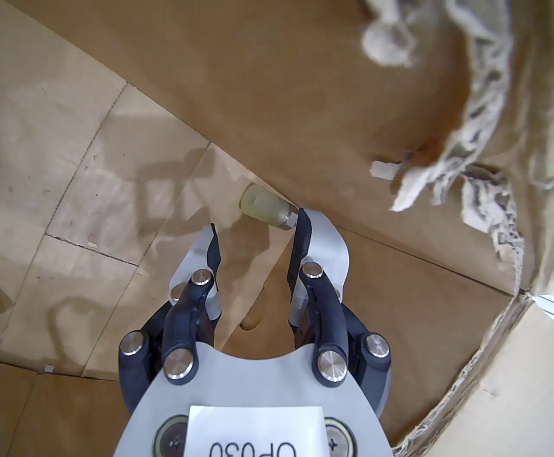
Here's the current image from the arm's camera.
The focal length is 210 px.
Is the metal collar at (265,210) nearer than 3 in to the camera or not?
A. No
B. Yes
A
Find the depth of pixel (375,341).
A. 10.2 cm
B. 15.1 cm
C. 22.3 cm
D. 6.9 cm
D
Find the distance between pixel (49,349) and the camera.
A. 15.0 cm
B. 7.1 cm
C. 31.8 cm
A
